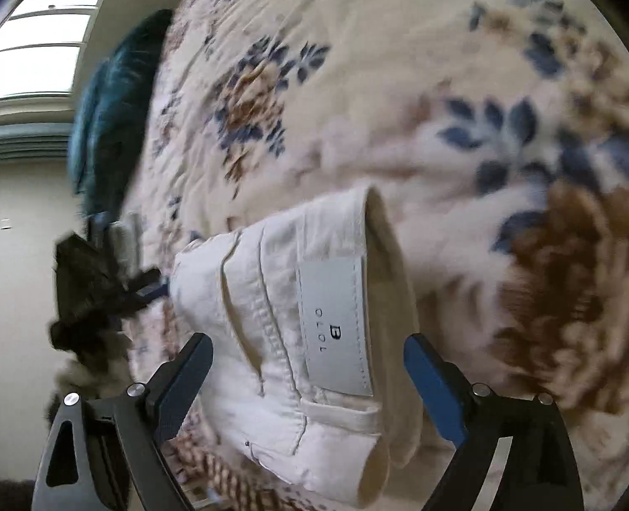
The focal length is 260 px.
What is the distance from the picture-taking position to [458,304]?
158 mm

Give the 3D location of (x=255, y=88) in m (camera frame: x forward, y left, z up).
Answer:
(0.299, 0.081, 0.236)

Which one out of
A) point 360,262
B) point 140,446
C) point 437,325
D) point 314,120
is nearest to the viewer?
point 140,446

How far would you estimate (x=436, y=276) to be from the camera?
167mm

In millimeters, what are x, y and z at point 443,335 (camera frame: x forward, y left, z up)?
(164, -95, -57)

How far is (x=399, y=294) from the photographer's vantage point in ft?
0.42

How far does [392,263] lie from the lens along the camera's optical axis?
12.4 cm

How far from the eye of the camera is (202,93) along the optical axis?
0.41 metres

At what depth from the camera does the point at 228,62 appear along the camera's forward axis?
35.1 cm

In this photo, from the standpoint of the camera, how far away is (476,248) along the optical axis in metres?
0.15

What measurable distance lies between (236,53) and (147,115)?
0.65m

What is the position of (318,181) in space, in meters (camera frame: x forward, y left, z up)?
(0.232, -0.004, 0.069)

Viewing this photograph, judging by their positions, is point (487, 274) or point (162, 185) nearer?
point (487, 274)

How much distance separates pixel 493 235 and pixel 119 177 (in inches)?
40.41

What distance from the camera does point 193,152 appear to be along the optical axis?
421 mm

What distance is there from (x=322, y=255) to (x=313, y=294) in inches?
0.81

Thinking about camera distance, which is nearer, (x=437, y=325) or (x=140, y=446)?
(x=140, y=446)

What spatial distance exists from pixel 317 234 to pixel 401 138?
0.12 metres

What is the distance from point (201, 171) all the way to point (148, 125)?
587mm

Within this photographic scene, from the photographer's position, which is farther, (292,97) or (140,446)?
(292,97)

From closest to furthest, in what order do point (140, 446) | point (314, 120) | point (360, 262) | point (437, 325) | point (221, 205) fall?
1. point (140, 446)
2. point (360, 262)
3. point (437, 325)
4. point (314, 120)
5. point (221, 205)

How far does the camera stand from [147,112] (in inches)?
28.36

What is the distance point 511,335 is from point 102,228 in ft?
3.12
